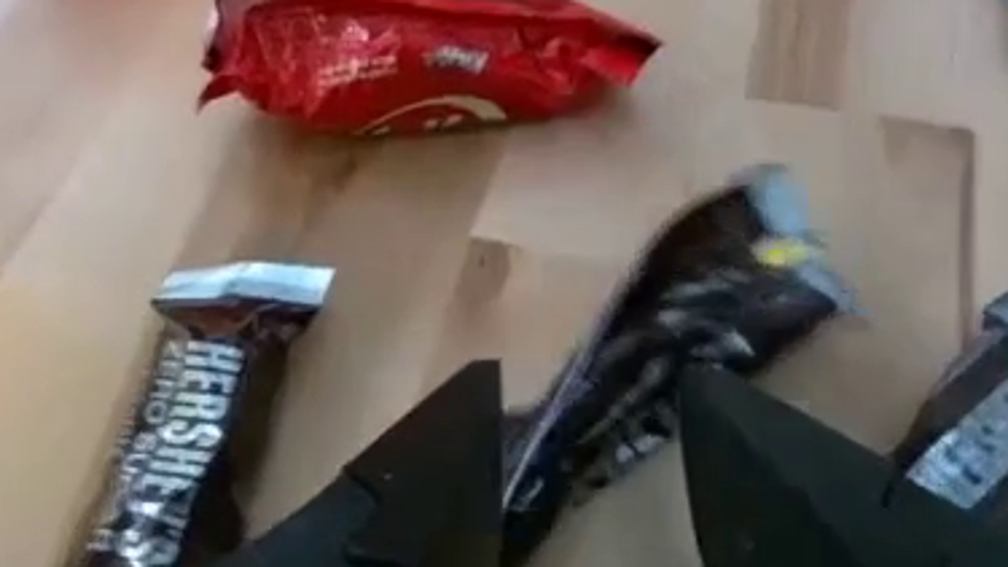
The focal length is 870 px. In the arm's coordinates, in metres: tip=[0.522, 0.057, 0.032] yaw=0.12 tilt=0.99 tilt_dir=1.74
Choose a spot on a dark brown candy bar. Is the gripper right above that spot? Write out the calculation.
Dark brown candy bar: at (684, 331)
Spot straight below the gripper: (598, 471)
Error right in the image ≈ 0.014 m
Error up in the image ≈ 0.018 m
Image right, in the arm's axes = (cos(yaw), sin(yaw)) = (cos(0.12), sin(0.12)) = (0.993, 0.120)
Image up, in the arm's axes = (-sin(yaw), cos(yaw)) = (-0.120, 0.993)
Move = error right × image right + error up × image up = 0.014 × (0.993, 0.120) + 0.018 × (-0.120, 0.993) = (0.012, 0.020) m
Target = tip + move = (0.522, 0.057) + (0.012, 0.020) = (0.534, 0.077) m
Distance to move = √(0.012² + 0.020²) = 0.023 m
Lined up (within 0.02 m)? 0.023 ≥ 0.02, so no
